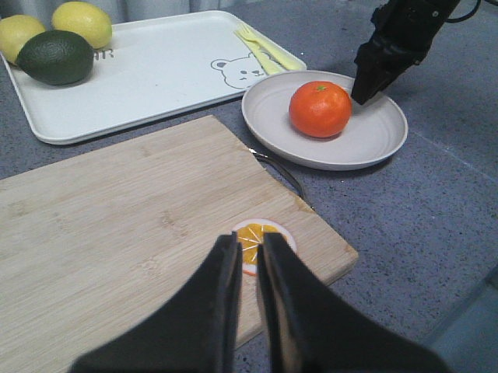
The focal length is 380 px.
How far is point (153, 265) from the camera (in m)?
0.299
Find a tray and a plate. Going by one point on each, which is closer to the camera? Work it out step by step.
Tray: pixel (166, 66), depth: about 56.1 cm
Plate: pixel (374, 134), depth: about 47.6 cm
Compare the depths: 47.6 < 56.1
Answer: plate
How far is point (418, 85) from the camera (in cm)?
58.5
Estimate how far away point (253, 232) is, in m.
0.323
